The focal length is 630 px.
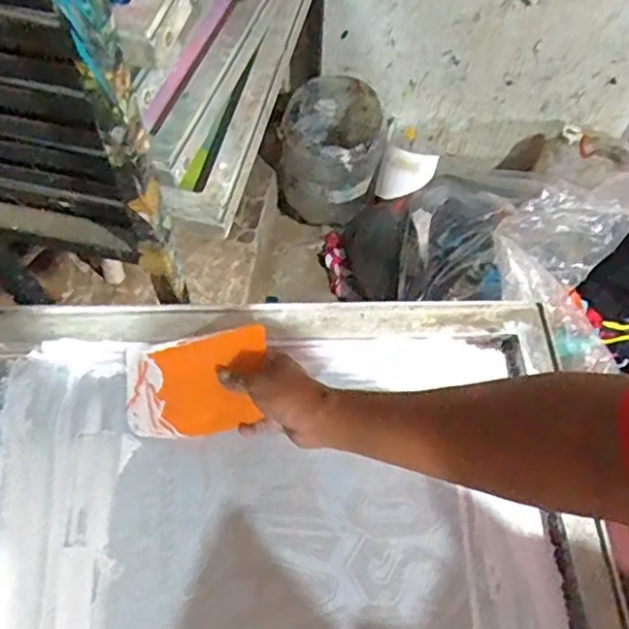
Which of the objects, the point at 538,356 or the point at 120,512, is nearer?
the point at 120,512

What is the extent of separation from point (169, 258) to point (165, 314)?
0.08 m

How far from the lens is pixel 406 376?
2.165 feet

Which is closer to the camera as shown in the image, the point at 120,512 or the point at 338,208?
the point at 120,512

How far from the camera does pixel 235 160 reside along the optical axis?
68.4cm

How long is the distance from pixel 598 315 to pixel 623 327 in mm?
83

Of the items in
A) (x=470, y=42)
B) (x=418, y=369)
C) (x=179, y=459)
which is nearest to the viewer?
(x=179, y=459)

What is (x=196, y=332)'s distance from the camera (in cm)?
63.6

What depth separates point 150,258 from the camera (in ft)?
2.22

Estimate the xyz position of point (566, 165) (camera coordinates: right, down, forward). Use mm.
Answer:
(562, -333, 1413)

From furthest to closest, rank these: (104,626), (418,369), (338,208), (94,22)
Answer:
(338,208), (418,369), (104,626), (94,22)

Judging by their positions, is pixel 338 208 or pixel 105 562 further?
pixel 338 208

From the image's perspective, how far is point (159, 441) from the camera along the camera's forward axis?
1.953 feet

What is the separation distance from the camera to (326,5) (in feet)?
4.35

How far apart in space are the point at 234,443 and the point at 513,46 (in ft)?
3.58

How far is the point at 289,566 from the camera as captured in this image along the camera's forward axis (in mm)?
567

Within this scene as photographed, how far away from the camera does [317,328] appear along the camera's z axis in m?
0.66

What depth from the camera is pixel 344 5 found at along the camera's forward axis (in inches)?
51.77

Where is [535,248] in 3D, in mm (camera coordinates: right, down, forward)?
(387, -116, 1108)

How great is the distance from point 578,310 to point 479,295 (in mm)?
189

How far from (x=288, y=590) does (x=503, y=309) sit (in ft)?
1.19

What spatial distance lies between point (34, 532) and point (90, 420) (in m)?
0.11

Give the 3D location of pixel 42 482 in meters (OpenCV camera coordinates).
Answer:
(-0.247, 0.153, 0.574)
